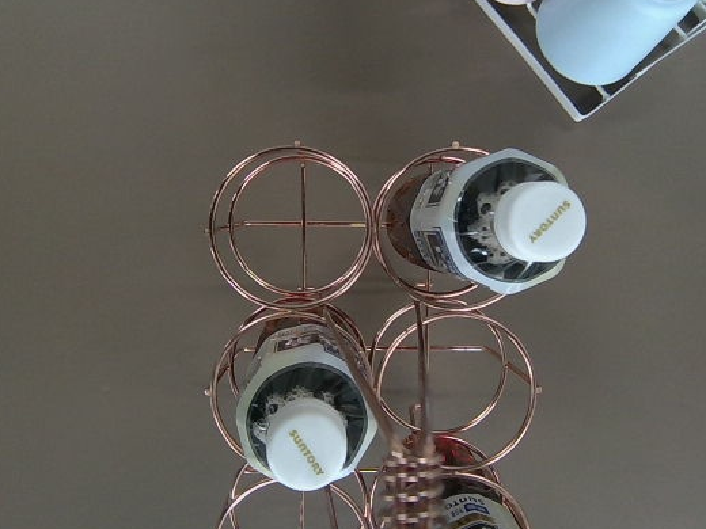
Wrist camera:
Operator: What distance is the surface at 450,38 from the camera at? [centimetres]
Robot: 48.7
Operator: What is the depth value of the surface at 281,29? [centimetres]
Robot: 49.1
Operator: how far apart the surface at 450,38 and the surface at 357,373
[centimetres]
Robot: 29.6
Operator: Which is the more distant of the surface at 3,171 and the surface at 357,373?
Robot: surface at 3,171
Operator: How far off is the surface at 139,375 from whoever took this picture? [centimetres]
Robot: 50.6
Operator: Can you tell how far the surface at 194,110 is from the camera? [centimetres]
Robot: 49.6
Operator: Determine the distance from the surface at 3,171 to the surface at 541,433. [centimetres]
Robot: 47.2
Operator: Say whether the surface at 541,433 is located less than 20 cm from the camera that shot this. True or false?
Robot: False
